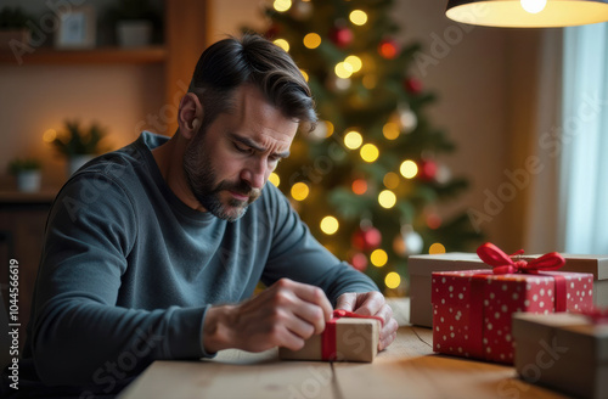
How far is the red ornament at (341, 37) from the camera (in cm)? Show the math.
Edge pixels: (330, 36), (353, 36)
True size: about 10.7 cm
Apparent size = 353 - 330 = 23 px
Focal length: about 680 px
Distance = focal length * true size / apparent size = 680 * 10.7 / 23 = 316.3 cm
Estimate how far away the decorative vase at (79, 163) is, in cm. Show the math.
Edge pixels: (69, 175), (93, 156)
True size: about 18.7 cm
Apparent size = sqrt((93 - 69)^2 + (175 - 156)^2) = 31 px
Distance = focal length * true size / apparent size = 680 * 18.7 / 31 = 410.2 cm
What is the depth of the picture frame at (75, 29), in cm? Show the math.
Edge pixels: (75, 7), (75, 49)
True size: about 25.6 cm
Apparent size = 49 - 7 = 42 px
Distance = focal length * true size / apparent size = 680 * 25.6 / 42 = 414.5 cm
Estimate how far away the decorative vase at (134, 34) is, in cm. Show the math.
Edge pixels: (116, 33), (151, 33)
True size: about 21.1 cm
Apparent size = 151 - 116 = 35 px
Distance = focal length * true size / apparent size = 680 * 21.1 / 35 = 409.9 cm
